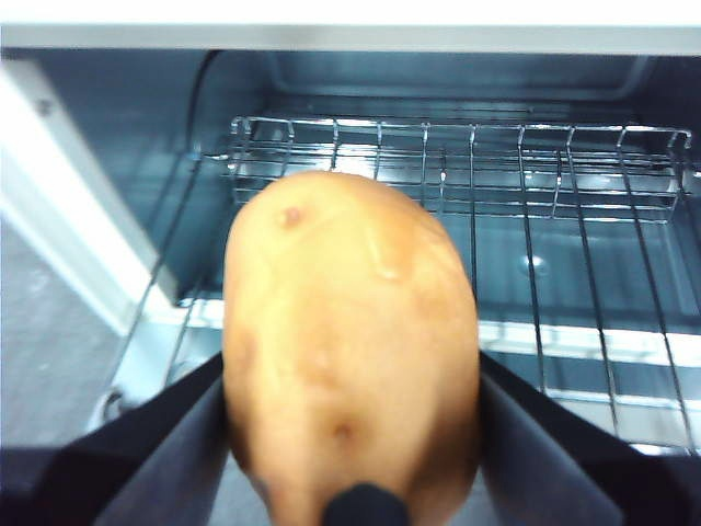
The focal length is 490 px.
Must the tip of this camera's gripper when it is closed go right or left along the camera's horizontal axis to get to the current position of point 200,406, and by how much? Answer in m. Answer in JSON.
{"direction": "left", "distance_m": 0.031}

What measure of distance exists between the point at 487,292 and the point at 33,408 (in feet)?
0.854

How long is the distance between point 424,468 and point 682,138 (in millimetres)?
299

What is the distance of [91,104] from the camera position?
162 mm

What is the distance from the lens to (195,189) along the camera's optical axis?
251mm

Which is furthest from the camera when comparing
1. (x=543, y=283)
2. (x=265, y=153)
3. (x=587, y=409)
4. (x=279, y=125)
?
(x=279, y=125)

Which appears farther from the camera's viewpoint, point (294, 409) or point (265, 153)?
point (265, 153)

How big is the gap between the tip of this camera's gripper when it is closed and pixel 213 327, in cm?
12.8

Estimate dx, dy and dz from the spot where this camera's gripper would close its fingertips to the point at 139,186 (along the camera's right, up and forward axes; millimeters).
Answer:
(-87, 55, 63)

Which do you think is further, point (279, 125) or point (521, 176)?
point (279, 125)

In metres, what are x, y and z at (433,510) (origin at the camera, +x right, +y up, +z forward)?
(0.014, -0.047, 0.094)

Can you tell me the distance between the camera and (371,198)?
97 mm

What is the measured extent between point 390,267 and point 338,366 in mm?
20

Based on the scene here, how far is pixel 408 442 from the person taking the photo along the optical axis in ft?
0.284

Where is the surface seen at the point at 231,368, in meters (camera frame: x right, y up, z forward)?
(-0.025, -0.021, 0.096)

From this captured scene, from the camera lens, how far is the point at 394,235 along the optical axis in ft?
0.302

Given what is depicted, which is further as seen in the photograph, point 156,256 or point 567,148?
point 567,148

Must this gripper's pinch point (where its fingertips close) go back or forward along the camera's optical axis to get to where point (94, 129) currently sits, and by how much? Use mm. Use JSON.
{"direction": "forward", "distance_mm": 32}

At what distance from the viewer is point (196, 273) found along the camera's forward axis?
0.247m

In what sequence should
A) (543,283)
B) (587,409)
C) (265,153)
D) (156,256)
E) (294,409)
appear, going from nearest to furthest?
(294,409), (156,256), (587,409), (543,283), (265,153)

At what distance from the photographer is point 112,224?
0.586 feet

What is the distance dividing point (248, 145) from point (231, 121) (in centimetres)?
2.8

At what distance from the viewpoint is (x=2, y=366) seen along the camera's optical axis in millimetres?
284

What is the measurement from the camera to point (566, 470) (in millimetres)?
82

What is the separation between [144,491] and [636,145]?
1.166ft

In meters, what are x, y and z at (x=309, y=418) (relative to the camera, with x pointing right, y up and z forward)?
(-0.008, -0.026, 0.083)

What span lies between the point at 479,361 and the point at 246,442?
0.053 m
